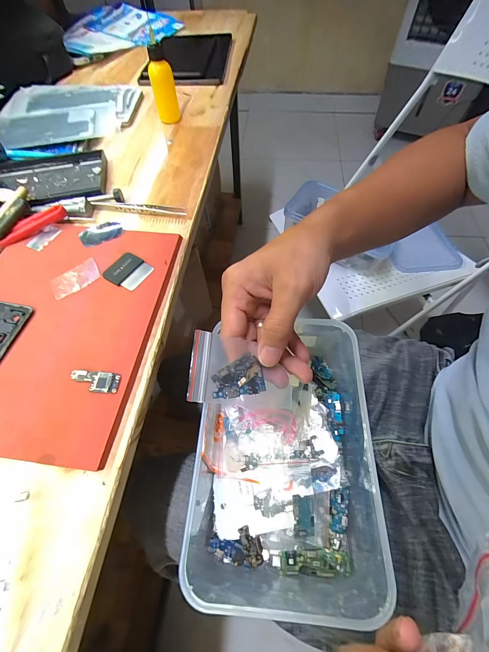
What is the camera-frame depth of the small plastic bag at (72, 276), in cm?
28.8
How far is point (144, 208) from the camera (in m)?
0.343
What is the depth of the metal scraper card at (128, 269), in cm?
29.3
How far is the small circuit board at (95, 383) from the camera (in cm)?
23.2
